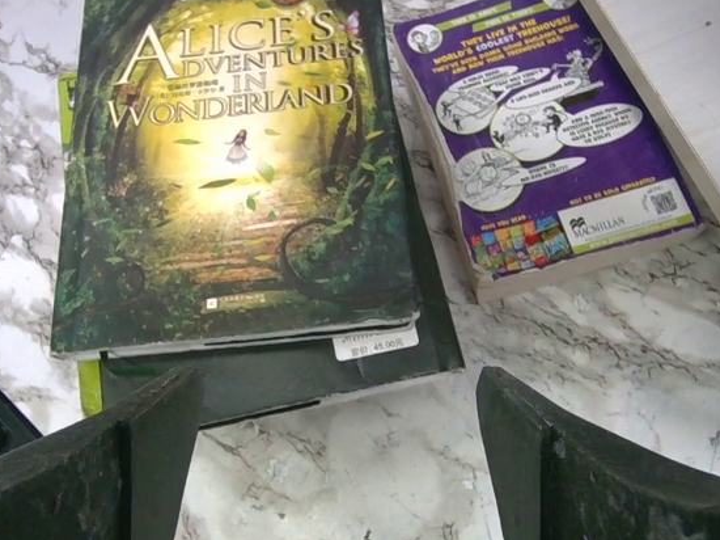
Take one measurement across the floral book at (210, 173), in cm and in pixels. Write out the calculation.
Actual size ≈ 15.1 cm
Edge pixels: (66, 173), (402, 173)
Size in pixels = 402 − 66 = 336 px
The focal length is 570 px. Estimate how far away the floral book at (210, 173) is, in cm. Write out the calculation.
Depth = focal length × actual size ÷ size in pixels = 570 × 15.1 ÷ 336 = 25.6 cm
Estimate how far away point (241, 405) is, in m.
0.233
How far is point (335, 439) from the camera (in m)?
0.344
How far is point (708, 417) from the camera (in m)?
0.300
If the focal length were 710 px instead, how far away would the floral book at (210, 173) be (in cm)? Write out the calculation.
Depth = focal length × actual size ÷ size in pixels = 710 × 15.1 ÷ 336 = 31.9 cm
